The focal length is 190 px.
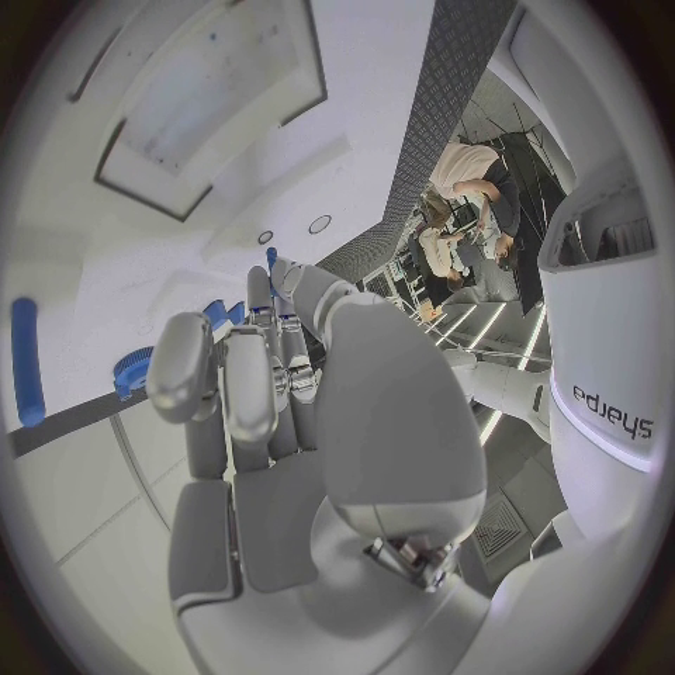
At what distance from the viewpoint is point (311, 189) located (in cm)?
11.1

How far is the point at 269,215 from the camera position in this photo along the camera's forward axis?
0.109 meters

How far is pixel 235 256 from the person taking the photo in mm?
126

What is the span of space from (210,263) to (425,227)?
215.5 centimetres

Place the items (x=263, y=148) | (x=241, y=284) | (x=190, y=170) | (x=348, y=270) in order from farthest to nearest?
(x=348, y=270), (x=241, y=284), (x=263, y=148), (x=190, y=170)

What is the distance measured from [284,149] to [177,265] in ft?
0.284

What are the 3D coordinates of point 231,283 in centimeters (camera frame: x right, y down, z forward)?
(-9.1, -3.9, 15.5)

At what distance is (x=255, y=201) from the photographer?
0.301ft

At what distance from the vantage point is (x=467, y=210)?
180.9 cm

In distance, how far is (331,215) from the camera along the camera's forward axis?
0.515 ft

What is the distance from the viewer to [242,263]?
0.139 meters

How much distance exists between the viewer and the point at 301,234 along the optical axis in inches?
6.05

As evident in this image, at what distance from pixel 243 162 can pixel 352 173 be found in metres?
0.086

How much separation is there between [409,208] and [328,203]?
7.40 inches

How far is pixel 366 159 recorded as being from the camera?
0.373ft

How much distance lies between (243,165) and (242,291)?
130 millimetres

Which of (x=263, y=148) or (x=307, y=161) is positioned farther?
(x=307, y=161)

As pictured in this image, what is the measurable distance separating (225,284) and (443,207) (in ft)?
7.934

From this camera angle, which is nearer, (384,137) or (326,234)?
(384,137)

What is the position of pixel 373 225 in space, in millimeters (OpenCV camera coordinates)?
(58, -123, 241)

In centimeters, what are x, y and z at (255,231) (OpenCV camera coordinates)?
(-5.2, -5.7, 11.4)

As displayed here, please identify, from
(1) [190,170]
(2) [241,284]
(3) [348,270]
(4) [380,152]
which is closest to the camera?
(1) [190,170]
